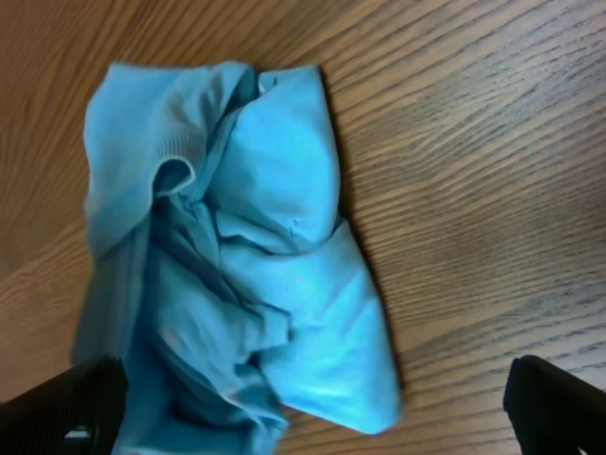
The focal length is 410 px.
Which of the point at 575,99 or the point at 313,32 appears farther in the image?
the point at 313,32

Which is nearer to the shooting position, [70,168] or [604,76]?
[604,76]

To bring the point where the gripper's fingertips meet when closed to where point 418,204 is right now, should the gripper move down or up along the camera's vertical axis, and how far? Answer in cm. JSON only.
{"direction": "up", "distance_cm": 4.6}

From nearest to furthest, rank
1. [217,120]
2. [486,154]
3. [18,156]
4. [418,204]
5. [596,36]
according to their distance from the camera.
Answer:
[596,36]
[486,154]
[418,204]
[217,120]
[18,156]

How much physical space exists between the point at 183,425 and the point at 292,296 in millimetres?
116

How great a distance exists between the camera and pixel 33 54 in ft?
1.174

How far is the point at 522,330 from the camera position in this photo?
19.2 centimetres

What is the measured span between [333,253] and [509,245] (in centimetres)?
8.6

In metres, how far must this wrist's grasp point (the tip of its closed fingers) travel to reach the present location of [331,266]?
0.127

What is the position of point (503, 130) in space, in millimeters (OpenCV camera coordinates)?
(89, -43, 177)

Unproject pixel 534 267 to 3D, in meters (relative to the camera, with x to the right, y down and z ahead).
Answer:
(0.106, 0.018, 0.183)

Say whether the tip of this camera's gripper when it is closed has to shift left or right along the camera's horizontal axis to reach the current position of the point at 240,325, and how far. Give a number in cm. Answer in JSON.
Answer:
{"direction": "left", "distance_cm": 3.9}

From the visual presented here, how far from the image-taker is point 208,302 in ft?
0.786

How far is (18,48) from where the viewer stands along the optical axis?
36.8cm

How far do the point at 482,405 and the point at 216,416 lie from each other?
0.163 m

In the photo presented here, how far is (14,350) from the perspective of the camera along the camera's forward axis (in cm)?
53.5

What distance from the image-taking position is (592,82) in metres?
0.156

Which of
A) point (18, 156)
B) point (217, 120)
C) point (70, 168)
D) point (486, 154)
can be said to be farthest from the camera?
point (18, 156)

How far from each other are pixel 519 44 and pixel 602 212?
0.078 meters

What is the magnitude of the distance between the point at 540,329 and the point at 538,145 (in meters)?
0.085

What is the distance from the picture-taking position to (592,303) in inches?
6.84

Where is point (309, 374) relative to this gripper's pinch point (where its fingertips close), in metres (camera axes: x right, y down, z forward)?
(0.001, 0.052, 0.147)

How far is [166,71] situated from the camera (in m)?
0.244

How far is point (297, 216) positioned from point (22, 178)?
34.5 cm

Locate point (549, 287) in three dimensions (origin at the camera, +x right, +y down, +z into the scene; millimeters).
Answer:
(112, 27, 182)

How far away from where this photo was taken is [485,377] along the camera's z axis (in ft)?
0.681
